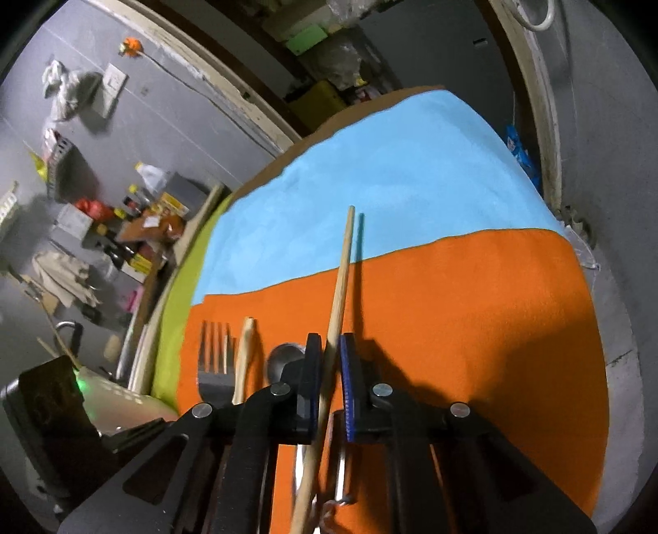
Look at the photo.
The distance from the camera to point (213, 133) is 55 centimetres.
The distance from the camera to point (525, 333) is 8 centimetres.
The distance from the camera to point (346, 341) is 11 centimetres.
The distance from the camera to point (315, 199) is 22 centimetres.
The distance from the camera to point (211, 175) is 66 centimetres.
